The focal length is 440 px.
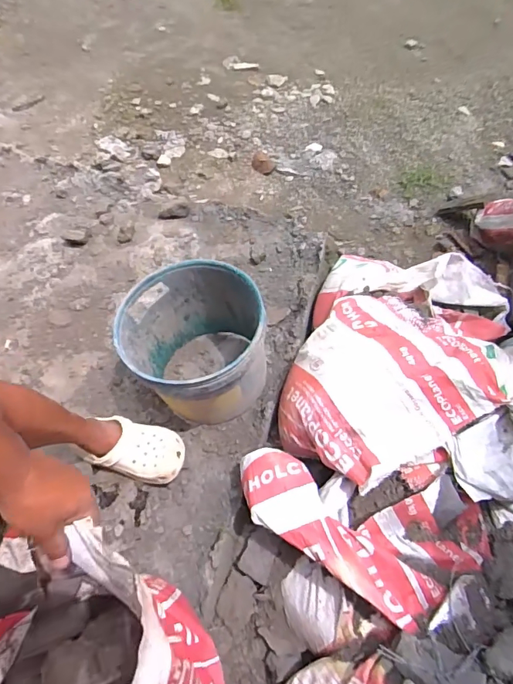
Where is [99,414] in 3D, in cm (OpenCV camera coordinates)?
(-39.5, 18.3, 111.0)

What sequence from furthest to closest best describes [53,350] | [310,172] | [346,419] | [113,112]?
[113,112], [310,172], [53,350], [346,419]

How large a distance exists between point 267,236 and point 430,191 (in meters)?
0.66

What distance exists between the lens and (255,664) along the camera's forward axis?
844 millimetres

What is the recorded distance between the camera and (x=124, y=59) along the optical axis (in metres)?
2.31

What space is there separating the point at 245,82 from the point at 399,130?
0.79m

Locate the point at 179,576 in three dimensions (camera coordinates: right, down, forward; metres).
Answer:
(-0.157, 0.480, 0.905)

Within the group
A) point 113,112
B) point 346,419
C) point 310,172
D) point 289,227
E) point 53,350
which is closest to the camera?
point 346,419

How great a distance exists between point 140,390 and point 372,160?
1288mm

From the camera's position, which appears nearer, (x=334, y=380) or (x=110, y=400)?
(x=334, y=380)

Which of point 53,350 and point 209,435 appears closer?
point 209,435

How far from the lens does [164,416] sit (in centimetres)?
111.8

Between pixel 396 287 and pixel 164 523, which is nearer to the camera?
pixel 164 523

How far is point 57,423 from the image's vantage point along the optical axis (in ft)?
2.67

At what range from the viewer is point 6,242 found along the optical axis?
1.51 meters

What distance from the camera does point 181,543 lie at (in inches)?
37.13

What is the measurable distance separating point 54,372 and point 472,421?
1022 mm

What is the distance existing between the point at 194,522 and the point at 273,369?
0.41 meters

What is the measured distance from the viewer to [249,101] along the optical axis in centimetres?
202.8

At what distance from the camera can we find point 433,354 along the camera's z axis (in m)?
0.85

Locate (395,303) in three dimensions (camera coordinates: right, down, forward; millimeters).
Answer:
(301, -85, 959)

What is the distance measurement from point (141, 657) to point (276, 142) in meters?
1.82

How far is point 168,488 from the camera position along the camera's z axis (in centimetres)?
100.9
